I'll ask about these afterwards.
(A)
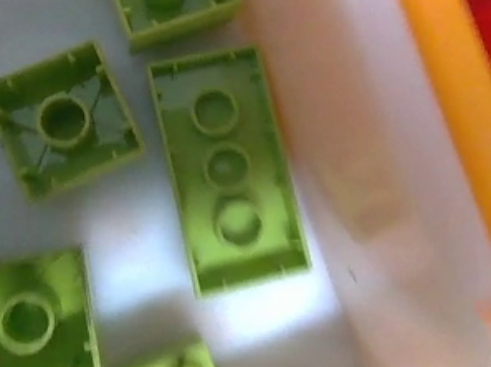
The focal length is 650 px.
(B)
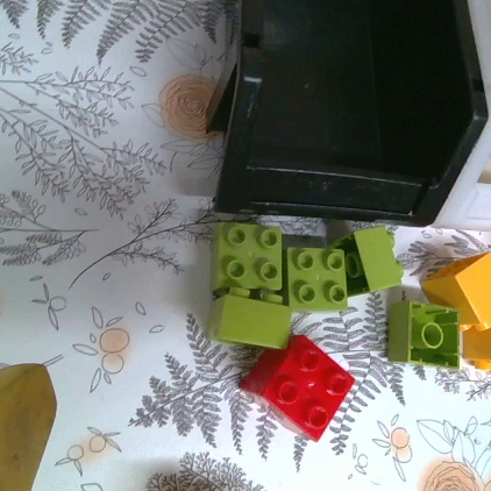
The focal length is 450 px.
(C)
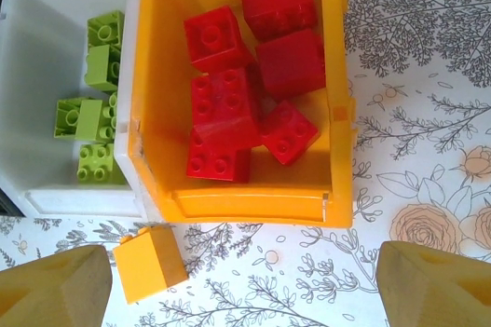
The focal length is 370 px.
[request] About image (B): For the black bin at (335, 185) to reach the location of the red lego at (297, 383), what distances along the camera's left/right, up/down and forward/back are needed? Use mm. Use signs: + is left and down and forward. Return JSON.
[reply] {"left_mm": 20, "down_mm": 85, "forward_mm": -30}
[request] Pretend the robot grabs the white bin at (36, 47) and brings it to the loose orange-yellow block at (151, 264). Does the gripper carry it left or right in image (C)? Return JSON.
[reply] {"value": "right"}
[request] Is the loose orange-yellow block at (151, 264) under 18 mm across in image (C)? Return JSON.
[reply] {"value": false}
